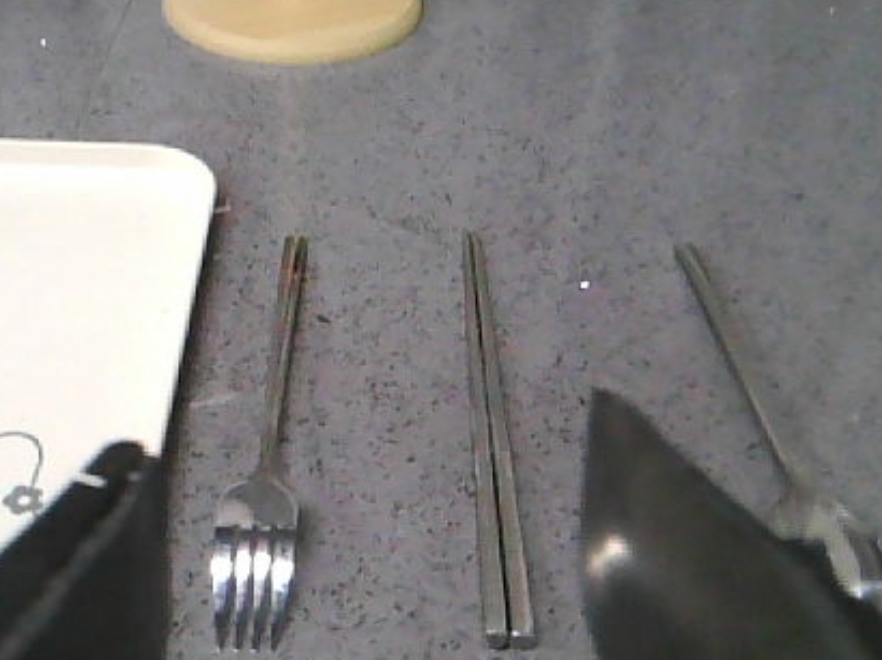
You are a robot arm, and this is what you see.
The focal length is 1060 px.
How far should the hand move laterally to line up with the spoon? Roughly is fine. 137 mm right.
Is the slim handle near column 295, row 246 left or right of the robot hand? Left.
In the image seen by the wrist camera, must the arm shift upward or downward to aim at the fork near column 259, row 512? Down.
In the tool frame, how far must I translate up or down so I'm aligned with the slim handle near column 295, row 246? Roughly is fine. 91 mm down.
